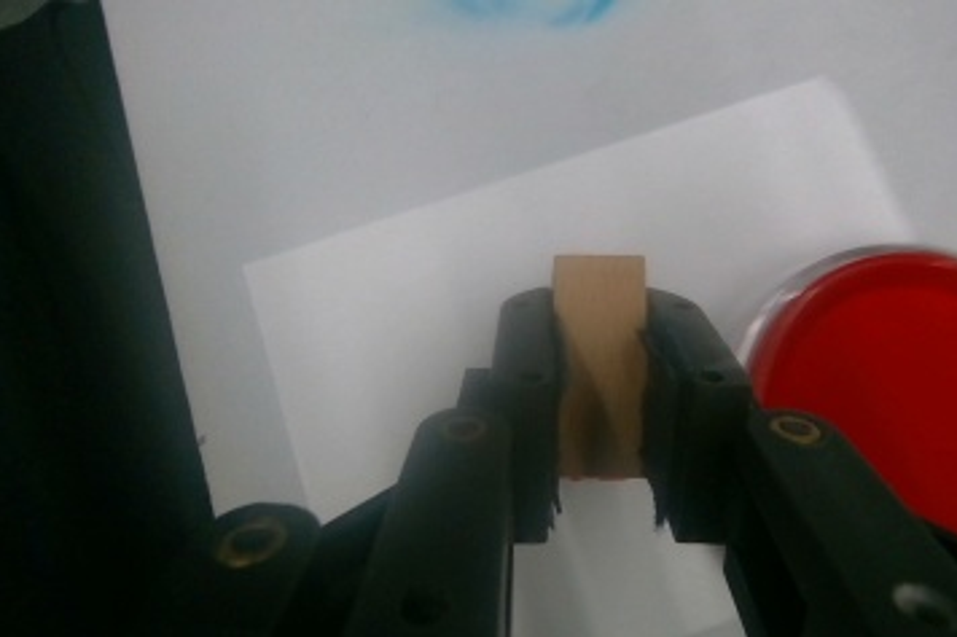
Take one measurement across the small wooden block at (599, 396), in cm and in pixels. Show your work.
Actual size ≈ 3.5 cm
Edges: (599, 256), (599, 477)
Apparent size = 477 - 256 = 221 px
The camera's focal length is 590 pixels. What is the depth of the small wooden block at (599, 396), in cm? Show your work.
Distance from the camera = focal length · actual size / apparent size = 590 · 3.5 / 221 = 9.3 cm
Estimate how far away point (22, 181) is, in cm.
13.0
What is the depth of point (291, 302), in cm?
12.6
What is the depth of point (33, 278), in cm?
12.5
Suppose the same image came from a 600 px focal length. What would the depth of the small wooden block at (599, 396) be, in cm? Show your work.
Distance from the camera = focal length · actual size / apparent size = 600 · 3.5 / 221 = 9.5 cm
